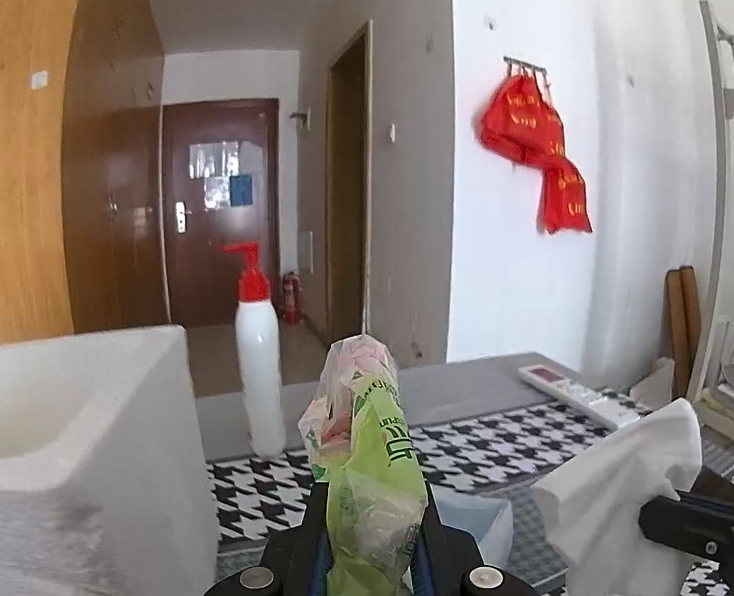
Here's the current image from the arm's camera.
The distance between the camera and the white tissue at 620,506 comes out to 13 centimeters.
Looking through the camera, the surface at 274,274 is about 388 centimeters away.
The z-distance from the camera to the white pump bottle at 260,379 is 37 centimeters.
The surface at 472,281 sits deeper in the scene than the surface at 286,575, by 143 centimeters.
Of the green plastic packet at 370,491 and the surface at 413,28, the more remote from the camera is the surface at 413,28.
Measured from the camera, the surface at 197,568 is 19 centimeters away.
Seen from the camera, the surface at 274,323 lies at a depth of 38 centimeters.
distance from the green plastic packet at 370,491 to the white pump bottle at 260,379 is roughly 30 centimeters
